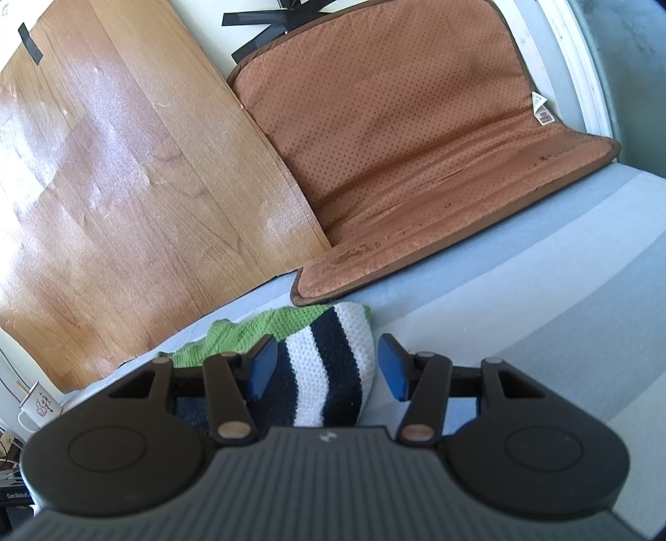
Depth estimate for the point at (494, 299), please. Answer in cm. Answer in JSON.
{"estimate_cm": 17.7}
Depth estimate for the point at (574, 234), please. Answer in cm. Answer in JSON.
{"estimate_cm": 17.3}
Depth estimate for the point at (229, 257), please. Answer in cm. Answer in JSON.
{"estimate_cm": 41.4}
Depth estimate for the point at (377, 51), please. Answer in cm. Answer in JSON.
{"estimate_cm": 33.8}
